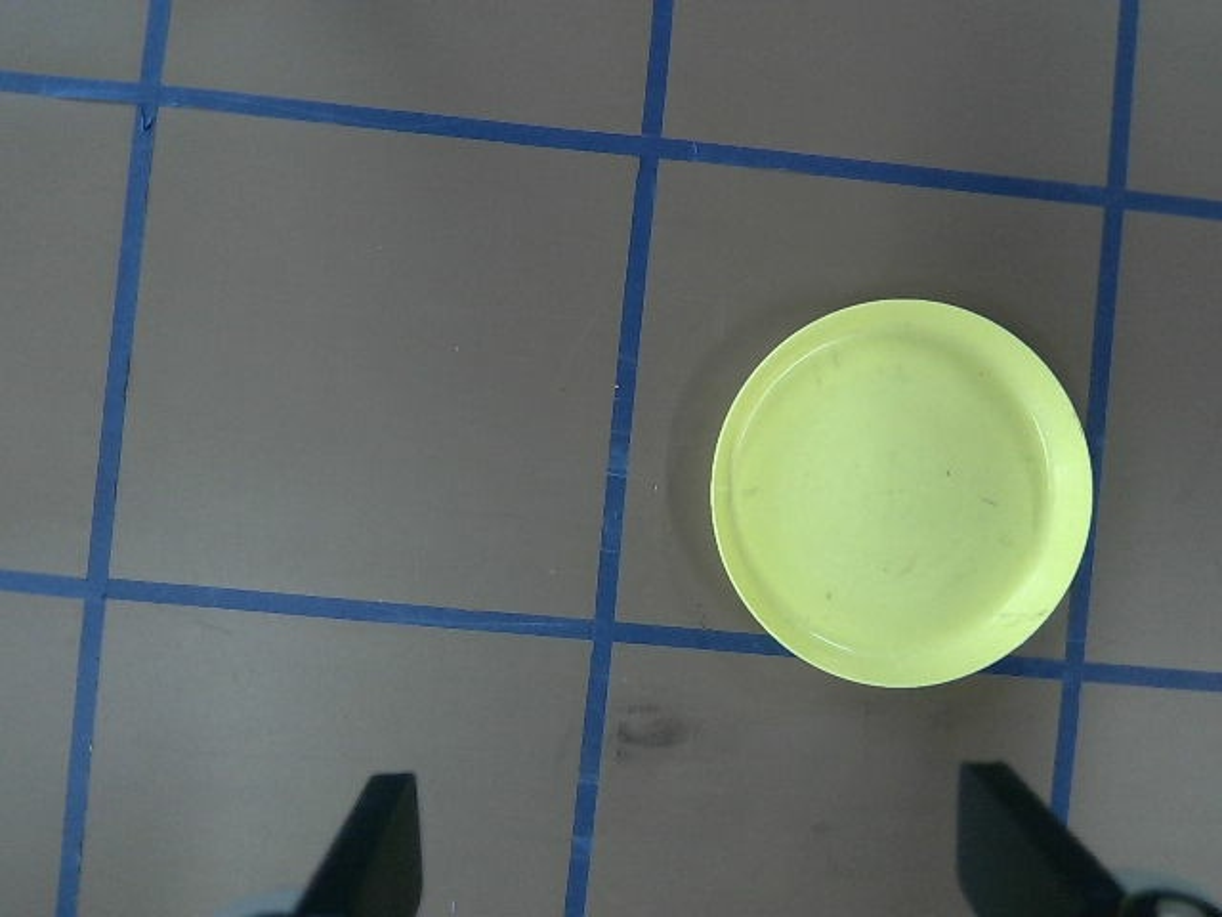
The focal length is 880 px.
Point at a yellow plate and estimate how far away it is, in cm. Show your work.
Pixel: (902, 463)
Edge pixels: (901, 300), (901, 684)
Size in the image = 684 - 300 = 384 px
Real size: about 18.3 cm
Distance from the camera = focal length * real size / size in the image = 880 * 18.3 / 384 = 41.9 cm
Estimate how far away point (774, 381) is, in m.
0.426
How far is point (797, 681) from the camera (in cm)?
43.5
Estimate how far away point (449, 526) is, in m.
0.427
